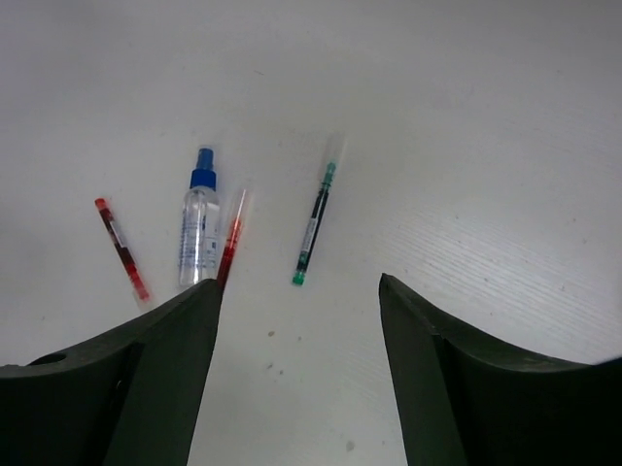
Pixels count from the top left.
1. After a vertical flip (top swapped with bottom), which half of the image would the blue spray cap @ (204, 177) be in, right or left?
left
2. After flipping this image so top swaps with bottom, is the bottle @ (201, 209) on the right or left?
left
